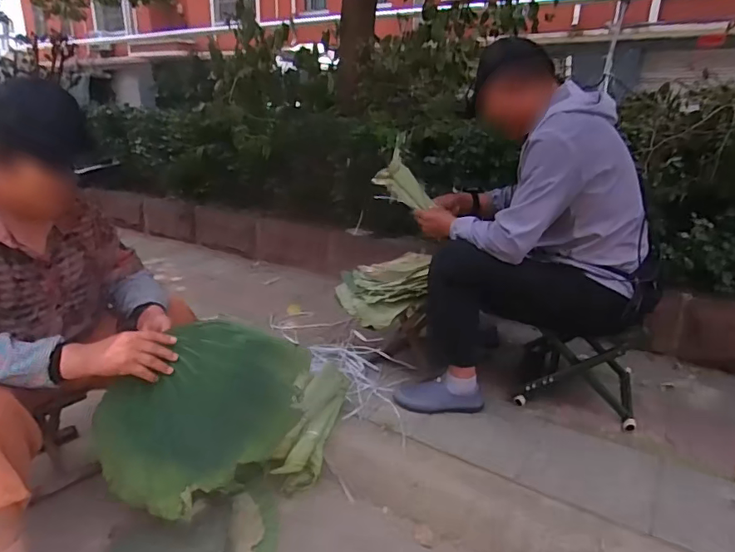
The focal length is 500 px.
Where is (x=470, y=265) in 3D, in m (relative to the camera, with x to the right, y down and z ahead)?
(0.413, -0.042, 2.014)

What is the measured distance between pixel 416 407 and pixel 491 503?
352mm

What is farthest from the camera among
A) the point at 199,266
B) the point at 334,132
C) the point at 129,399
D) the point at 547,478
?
the point at 199,266

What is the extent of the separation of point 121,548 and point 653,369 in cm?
165.6

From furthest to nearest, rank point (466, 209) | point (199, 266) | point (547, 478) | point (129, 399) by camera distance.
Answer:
point (199, 266), point (466, 209), point (547, 478), point (129, 399)

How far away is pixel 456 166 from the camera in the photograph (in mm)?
2024

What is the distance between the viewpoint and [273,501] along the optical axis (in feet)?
4.15

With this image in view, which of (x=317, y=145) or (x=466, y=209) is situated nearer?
(x=466, y=209)

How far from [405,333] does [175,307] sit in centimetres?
73.8

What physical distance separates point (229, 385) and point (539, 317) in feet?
3.95

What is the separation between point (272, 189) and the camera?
8.086ft

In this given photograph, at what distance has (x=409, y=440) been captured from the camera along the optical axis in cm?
140.8

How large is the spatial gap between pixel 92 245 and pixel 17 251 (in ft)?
0.58

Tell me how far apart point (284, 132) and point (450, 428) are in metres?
1.56

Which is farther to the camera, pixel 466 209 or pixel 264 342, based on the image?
pixel 466 209

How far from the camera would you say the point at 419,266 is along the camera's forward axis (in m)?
1.63

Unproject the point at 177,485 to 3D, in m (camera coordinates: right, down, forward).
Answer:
(-0.402, 0.444, 1.059)

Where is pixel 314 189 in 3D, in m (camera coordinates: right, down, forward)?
(-0.259, -0.425, 2.450)

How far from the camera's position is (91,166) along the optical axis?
954mm

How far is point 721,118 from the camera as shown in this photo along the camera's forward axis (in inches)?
70.29

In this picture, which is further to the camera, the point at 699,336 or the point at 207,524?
the point at 699,336

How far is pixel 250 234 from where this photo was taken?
2823mm

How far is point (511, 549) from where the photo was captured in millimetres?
1108
